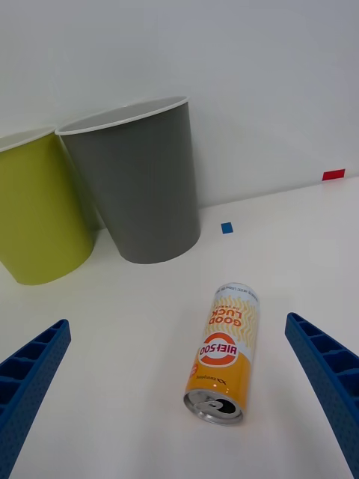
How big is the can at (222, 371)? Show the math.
Physical span ≈ 13.9 cm
Edges: (210, 422), (244, 285)
Apparent span = sqrt((244 - 210)^2 + (422 - 285)^2) = 141 px
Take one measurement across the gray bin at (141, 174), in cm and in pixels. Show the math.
Physical span ≈ 28.5 cm
Edges: (120, 108), (151, 262)
Apparent span = sqrt((151 - 120)^2 + (262 - 108)^2) = 157 px
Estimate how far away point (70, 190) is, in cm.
50.9
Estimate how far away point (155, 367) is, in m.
0.32
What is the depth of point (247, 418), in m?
0.26
